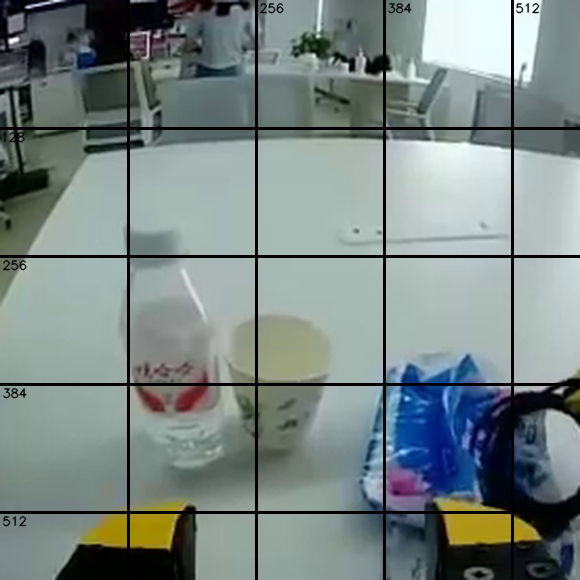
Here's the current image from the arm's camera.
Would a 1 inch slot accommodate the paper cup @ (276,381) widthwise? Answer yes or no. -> no
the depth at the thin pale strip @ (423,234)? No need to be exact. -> 25 inches
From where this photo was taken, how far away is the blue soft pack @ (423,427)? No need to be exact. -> 12 inches
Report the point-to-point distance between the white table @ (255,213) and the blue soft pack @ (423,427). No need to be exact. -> 18 inches
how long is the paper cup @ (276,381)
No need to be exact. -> 4 inches
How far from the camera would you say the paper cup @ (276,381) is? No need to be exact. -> 10 inches
